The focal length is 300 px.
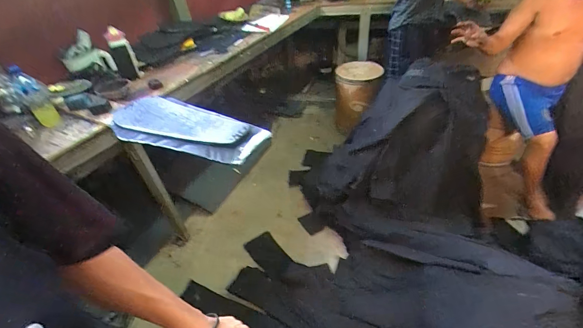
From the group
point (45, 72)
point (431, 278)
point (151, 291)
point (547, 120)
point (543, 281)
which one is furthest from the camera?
point (547, 120)

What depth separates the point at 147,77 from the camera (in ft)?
4.682

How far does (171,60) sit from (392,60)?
1.343 m

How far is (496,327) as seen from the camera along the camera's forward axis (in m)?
0.979

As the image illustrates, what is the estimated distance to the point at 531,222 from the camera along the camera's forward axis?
1.781 meters

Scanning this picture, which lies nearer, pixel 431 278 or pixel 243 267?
pixel 431 278

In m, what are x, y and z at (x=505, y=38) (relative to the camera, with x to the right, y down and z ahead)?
(1.119, -0.656, 1.587)

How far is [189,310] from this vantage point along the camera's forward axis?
497 millimetres

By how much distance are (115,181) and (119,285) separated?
3.737ft

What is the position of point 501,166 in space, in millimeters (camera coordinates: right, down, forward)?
(1355, 17, 1956)

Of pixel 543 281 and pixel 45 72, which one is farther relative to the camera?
pixel 45 72

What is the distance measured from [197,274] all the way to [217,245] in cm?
18.1

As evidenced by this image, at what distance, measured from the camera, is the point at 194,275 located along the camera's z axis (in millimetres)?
1651

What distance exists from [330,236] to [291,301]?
17.54 inches

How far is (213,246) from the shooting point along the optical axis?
5.503 ft

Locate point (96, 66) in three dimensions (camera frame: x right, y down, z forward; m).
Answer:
(-0.917, -0.458, 1.426)

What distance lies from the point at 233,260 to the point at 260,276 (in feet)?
0.581

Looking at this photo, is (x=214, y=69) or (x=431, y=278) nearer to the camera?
(x=431, y=278)

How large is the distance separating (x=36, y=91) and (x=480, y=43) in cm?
197.8

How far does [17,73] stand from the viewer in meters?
1.077

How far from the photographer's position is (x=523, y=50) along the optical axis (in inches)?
63.78

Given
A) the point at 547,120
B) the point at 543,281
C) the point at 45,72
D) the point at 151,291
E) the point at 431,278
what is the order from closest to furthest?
the point at 151,291, the point at 543,281, the point at 431,278, the point at 45,72, the point at 547,120

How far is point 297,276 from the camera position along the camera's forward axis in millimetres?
1538
